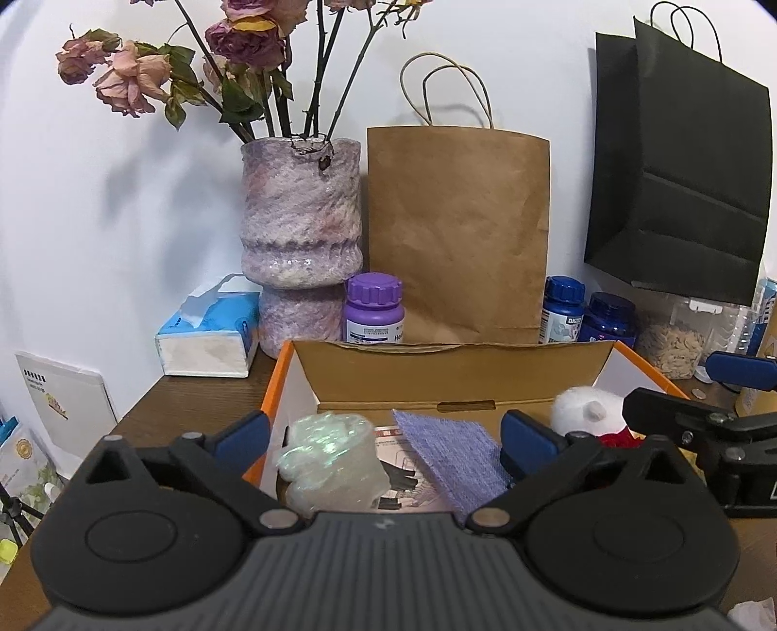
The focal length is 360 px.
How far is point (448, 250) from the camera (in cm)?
36.8
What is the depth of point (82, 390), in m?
0.59
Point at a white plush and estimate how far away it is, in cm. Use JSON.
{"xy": [586, 408], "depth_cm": 21.3}
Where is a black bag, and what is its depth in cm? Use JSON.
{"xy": [681, 193], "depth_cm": 28.3}
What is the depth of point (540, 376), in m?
0.33
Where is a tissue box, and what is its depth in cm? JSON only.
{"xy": [219, 347], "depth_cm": 34.0}
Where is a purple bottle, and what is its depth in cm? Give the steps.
Position in the image: (373, 318)
Opposite edges: (344, 308), (403, 308)
Apparent size = 403 − 344 = 59 px
True size ≈ 5.8 cm
Depth = focal length × true size ÷ apparent size = 360 × 5.8 ÷ 59 = 35.4 cm
